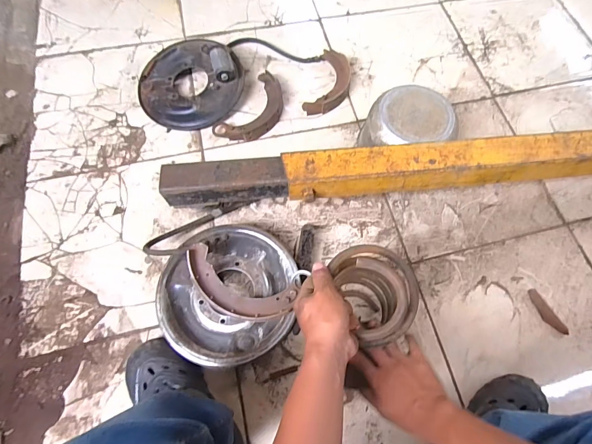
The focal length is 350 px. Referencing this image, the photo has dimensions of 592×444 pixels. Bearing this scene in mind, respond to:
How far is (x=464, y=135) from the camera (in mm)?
893

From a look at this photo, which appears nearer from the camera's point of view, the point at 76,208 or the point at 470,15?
the point at 76,208

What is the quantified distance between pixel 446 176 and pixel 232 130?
522 mm

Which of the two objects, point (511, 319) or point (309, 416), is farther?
point (511, 319)

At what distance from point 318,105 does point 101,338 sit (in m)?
0.710

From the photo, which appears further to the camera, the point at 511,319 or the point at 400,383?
the point at 511,319

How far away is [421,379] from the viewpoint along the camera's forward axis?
0.429 m

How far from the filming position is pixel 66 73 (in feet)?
3.274

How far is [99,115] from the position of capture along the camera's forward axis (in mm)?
946

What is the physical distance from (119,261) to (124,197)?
15.9 cm

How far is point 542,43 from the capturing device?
39.88 inches

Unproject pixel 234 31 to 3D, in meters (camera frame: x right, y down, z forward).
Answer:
(-0.168, -0.541, 1.040)

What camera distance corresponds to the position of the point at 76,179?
34.58 inches

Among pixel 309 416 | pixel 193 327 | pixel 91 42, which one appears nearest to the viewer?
pixel 309 416

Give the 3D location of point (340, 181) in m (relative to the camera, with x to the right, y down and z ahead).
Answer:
(0.087, -0.076, 0.670)

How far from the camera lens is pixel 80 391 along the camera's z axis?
0.682 metres

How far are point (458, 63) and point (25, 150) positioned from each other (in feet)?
3.753

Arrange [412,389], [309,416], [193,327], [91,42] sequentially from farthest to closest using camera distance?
1. [91,42]
2. [193,327]
3. [412,389]
4. [309,416]

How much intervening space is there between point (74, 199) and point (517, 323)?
1012 mm

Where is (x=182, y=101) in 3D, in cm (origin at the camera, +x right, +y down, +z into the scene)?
(-27.8, -30.0, 92.1)

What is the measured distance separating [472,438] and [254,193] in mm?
515

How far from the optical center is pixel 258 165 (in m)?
0.688

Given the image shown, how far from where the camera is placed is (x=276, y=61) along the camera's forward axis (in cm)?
100.8
